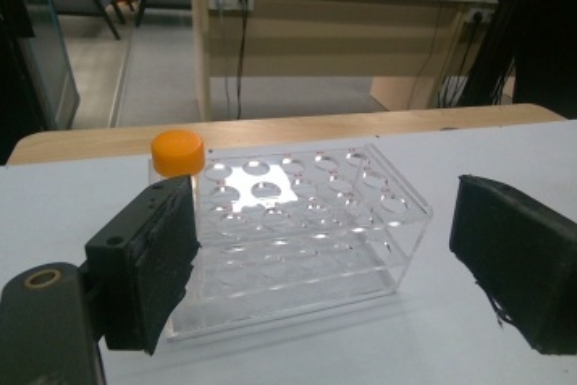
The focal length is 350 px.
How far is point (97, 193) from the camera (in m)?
0.297
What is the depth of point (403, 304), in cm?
23.6
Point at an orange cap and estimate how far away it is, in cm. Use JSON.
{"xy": [176, 144], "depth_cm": 14.0}
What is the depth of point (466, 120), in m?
0.543
